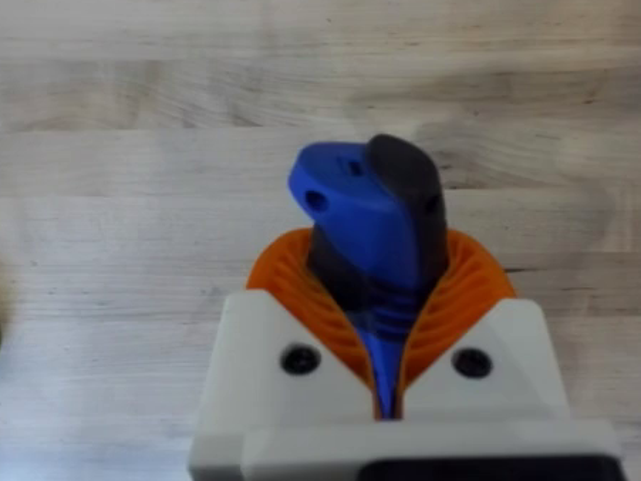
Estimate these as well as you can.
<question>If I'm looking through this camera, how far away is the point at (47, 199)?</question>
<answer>42.1 centimetres.</answer>
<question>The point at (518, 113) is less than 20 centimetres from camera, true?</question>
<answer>No.</answer>
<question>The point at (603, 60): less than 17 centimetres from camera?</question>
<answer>No.</answer>
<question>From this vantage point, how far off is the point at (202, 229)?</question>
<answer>41.0 centimetres.</answer>
